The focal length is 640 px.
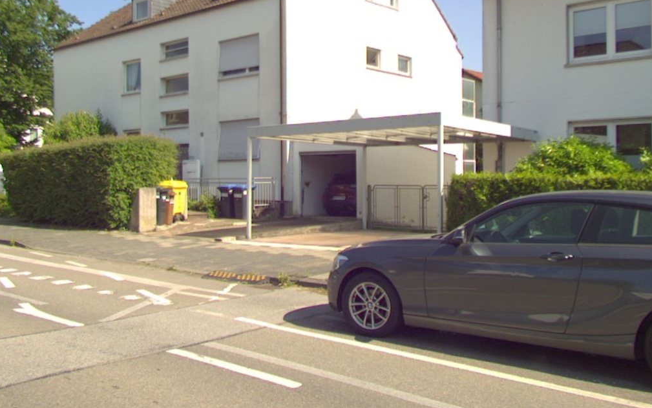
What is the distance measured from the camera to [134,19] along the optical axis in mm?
26420

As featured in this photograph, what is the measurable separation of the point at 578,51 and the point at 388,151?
22.8ft

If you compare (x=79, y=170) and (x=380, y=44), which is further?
(x=380, y=44)

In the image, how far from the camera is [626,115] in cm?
1722

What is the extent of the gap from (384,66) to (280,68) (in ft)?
19.6

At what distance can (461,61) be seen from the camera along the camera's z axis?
31549 millimetres

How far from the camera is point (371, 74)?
25.2 metres

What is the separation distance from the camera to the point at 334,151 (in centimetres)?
2346

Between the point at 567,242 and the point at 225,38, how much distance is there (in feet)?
64.9

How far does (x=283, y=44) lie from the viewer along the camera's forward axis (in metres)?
21.3

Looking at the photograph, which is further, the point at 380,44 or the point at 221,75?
the point at 380,44

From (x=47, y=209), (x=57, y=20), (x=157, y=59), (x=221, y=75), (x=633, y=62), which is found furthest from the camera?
(x=57, y=20)

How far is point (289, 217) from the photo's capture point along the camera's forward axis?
59.0 feet

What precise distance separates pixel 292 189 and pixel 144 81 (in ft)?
29.7

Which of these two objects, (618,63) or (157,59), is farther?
(157,59)

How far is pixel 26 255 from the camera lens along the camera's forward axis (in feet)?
34.9

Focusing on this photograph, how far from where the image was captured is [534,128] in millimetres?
16285

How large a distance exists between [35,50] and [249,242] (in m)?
35.5

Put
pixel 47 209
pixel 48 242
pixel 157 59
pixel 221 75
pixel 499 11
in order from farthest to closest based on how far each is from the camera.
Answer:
pixel 157 59 > pixel 221 75 > pixel 47 209 > pixel 499 11 > pixel 48 242

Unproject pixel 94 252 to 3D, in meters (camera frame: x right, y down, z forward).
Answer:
(-4.03, 0.82, 11.03)

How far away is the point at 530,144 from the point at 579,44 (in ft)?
8.45

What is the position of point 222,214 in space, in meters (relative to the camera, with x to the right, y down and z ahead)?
(-3.07, 0.29, 18.84)

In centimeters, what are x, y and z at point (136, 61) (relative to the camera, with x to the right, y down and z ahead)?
(-825, -598, 2719)
